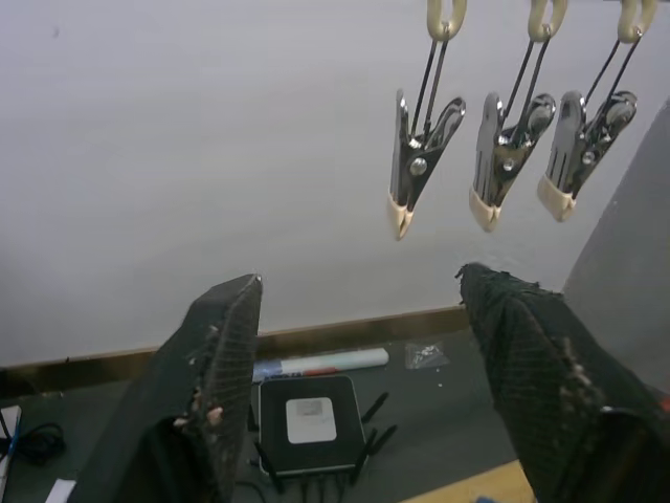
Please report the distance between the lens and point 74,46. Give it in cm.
63.3 cm.

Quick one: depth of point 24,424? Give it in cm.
86.6 cm.

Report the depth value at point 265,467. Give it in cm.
83.4 cm.

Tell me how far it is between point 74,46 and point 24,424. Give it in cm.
77.1 cm.

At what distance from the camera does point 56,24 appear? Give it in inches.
24.2 in.

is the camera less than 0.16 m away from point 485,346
Yep.

